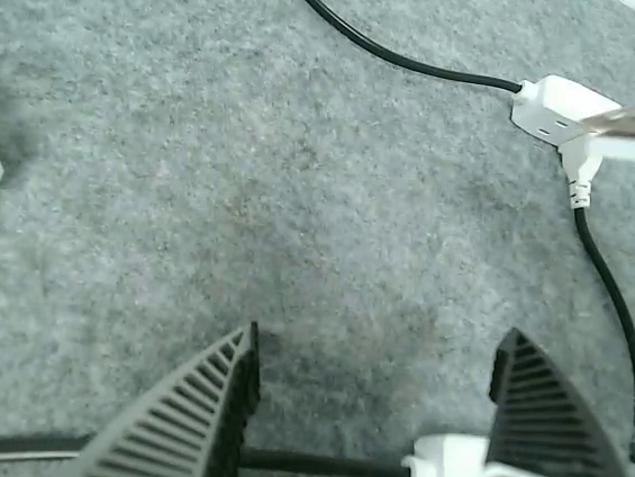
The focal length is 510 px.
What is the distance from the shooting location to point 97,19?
191mm

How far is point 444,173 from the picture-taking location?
0.241 meters

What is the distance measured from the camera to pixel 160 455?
81 millimetres

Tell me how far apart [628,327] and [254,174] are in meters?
0.198

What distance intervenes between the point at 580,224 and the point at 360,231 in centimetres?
13.5

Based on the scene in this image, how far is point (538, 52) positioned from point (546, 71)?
0.015 metres

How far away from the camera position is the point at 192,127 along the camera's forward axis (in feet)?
0.623

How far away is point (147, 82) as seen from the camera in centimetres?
18.9

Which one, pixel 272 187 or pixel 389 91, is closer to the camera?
pixel 272 187

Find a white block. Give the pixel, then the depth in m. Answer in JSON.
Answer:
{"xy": [443, 476], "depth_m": 0.158}

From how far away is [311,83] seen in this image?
22.6cm

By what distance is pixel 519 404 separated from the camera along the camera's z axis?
3.71 inches

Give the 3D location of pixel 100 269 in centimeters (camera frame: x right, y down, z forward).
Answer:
(-6.7, 1.0, 15.5)

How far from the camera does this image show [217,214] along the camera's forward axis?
0.590ft

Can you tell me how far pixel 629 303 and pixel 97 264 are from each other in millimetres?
256

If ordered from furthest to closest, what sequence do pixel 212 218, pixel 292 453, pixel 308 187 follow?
pixel 308 187 → pixel 212 218 → pixel 292 453

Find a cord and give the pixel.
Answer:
(325, 466)

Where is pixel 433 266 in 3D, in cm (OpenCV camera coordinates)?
(4.9, 1.2, 21.5)

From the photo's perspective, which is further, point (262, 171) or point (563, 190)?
point (563, 190)
